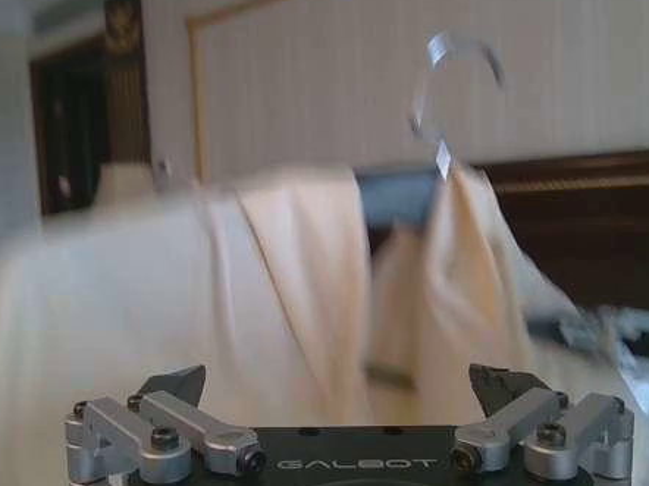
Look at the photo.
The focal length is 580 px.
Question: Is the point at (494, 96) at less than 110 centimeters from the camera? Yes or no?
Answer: no

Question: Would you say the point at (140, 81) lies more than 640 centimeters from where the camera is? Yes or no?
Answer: no

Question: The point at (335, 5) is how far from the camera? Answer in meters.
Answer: about 2.339 meters

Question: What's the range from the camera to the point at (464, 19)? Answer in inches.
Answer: about 80.9 inches

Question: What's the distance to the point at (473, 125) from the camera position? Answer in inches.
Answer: about 82.4 inches

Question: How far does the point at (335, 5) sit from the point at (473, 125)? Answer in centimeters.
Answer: about 77.1 centimeters

